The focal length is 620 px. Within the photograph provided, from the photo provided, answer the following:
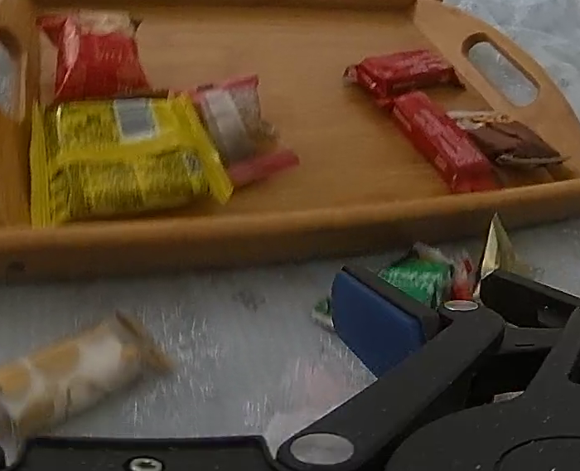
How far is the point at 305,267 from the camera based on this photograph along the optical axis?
0.278 metres

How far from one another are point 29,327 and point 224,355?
0.076m

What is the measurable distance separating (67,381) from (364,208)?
147mm

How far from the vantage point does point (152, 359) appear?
0.223 m

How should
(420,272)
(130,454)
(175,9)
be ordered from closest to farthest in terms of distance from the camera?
(130,454)
(420,272)
(175,9)

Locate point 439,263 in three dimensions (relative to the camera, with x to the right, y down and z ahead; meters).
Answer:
(0.068, 0.014, 0.277)

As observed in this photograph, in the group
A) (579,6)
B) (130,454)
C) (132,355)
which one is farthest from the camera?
(579,6)

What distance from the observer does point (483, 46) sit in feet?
1.491

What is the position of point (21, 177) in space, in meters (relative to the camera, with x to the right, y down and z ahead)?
(-0.118, -0.024, 0.255)

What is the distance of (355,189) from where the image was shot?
318 mm

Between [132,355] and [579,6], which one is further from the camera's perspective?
[579,6]

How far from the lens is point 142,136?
11.10 inches

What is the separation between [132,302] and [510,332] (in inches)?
6.83

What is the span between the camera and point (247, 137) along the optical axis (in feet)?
0.974

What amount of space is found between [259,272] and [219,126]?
76 millimetres

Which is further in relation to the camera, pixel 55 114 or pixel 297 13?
pixel 297 13

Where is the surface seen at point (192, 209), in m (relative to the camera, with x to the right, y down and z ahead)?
(-0.045, -0.012, 0.283)

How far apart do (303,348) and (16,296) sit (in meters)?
0.117

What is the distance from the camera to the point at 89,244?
23.2 cm

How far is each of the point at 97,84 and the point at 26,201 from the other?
0.078 metres

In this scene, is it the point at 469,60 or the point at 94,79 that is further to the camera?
the point at 469,60

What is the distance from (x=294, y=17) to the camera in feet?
1.458

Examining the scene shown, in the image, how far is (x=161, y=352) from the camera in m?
0.230
